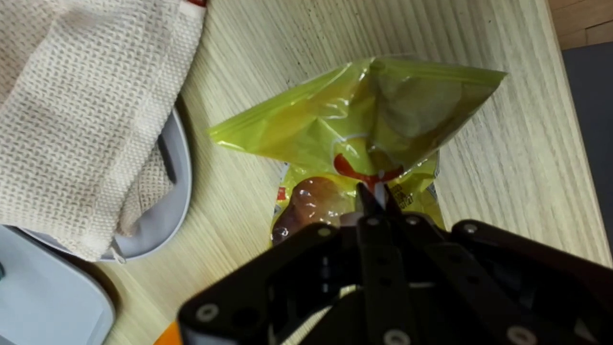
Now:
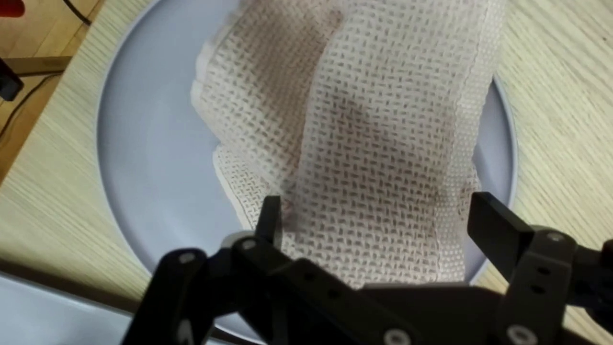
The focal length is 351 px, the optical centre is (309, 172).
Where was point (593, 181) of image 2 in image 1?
[247, 190]
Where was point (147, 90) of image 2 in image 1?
out of view
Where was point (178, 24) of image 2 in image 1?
out of view
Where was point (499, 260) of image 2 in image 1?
on the gripper
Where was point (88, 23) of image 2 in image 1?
out of view
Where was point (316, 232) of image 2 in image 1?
out of view
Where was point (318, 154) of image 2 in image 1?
out of view
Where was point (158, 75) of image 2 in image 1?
out of view
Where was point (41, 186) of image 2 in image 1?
out of view
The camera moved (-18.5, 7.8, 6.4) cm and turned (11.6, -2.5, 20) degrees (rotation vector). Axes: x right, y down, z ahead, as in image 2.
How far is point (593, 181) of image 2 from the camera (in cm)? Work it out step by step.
Match in image 1: (247, 190)
Lens distortion: small
Without the rotation = (247, 190) rotated by (-11.6, 2.5, -20) degrees = (283, 280)
Disparity in x = 283 - 593 = -310 px
Pixels from centre = 283 - 309 = -26 px
Depth = (focal length × move right - pixels from centre × move ahead) / disparity = (351 × (-18.5) - (-26) × 6.4) / (-310) = (-6493.5 - (-166.4)) / (-310) = -6327.1 / (-310) = 20.4 cm
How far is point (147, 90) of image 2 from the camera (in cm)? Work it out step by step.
Match in image 1: out of view, so can't triangulate
Depth by eye ≈ 22.4 cm
